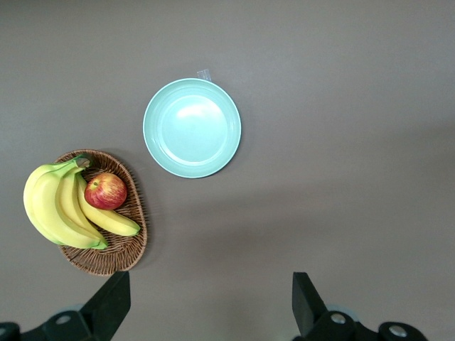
the on-screen vertical direction for getting the plate located at (192,117) to the red apple located at (104,193) is down
The side of the image the red apple located at (104,193) must move toward to reach the plate located at (192,117) is the right.
